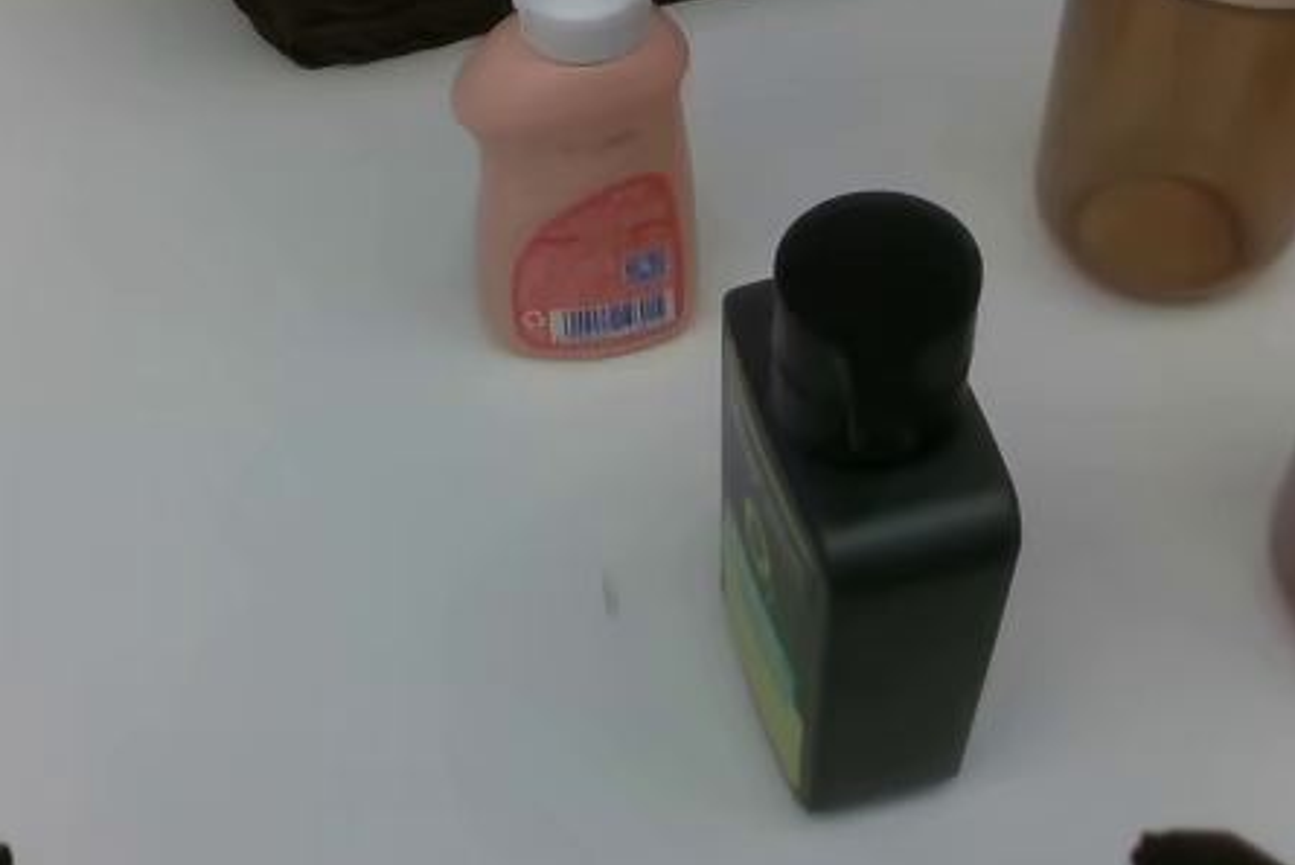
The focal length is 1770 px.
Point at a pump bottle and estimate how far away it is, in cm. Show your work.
Pixel: (583, 161)
Endpoints: (477, 142), (686, 132)
Size in the image = sqrt((686 - 477)^2 + (142 - 132)^2) = 209 px
Physical size ≈ 4.8 cm
Distance from the camera = focal length * physical size / size in the image = 1770 * 4.8 / 209 = 40.7 cm
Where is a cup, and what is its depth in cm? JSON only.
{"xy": [1220, 45], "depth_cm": 36.5}
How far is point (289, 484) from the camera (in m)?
0.44
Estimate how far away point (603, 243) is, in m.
0.42
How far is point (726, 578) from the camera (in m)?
0.39
